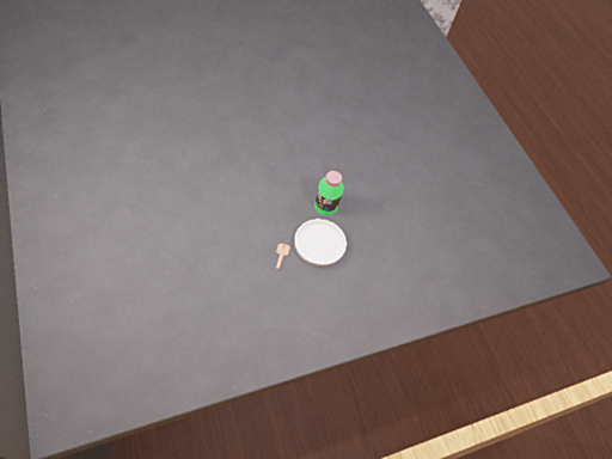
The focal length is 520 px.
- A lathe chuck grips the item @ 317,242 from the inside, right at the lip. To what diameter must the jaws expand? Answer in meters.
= 0.10
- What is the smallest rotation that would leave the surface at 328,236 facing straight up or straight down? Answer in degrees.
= 1
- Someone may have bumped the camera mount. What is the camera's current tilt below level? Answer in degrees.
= 58
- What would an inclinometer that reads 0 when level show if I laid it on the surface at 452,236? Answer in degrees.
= 0
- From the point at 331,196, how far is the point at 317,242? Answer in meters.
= 0.10
